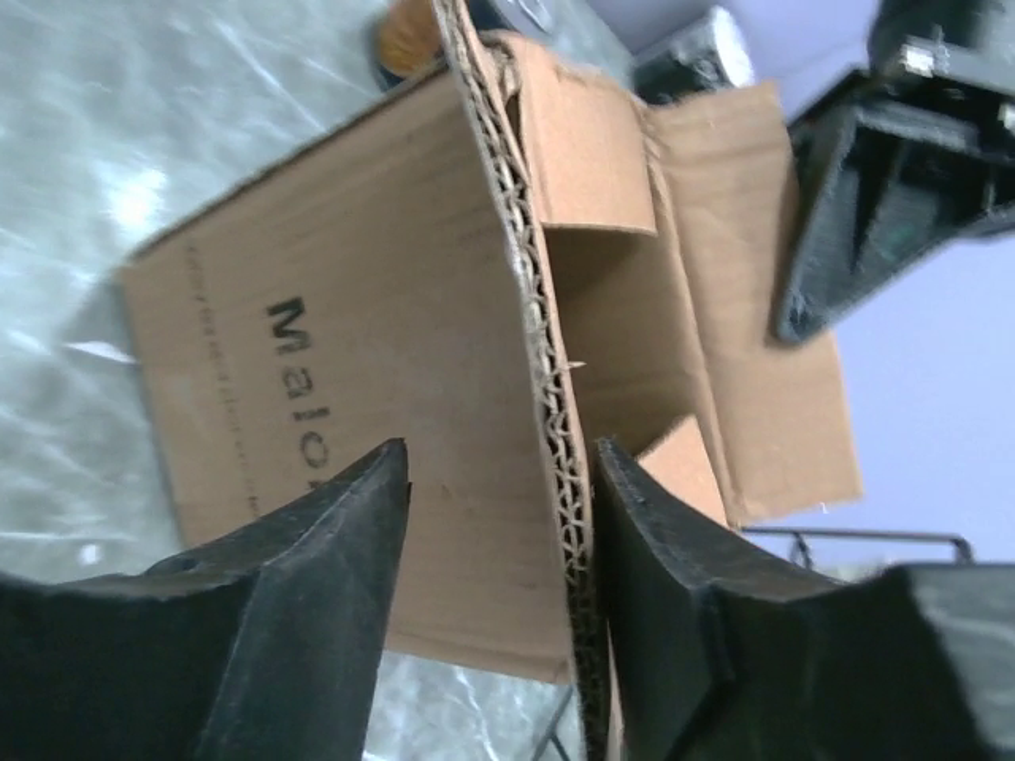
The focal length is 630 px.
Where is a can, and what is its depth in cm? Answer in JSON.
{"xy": [703, 59], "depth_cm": 64.1}
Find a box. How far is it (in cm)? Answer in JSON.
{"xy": [519, 265], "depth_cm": 11.6}
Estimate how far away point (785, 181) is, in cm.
22.3
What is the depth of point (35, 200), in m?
0.266
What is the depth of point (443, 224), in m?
0.154
